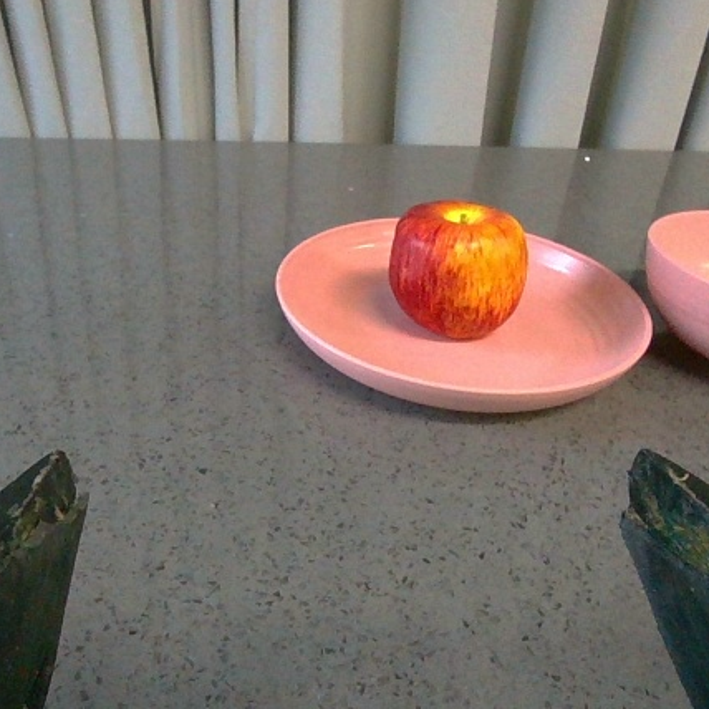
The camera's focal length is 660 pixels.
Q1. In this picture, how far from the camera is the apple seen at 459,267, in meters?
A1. 0.32 meters.

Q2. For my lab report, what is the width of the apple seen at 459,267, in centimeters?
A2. 7 centimeters.

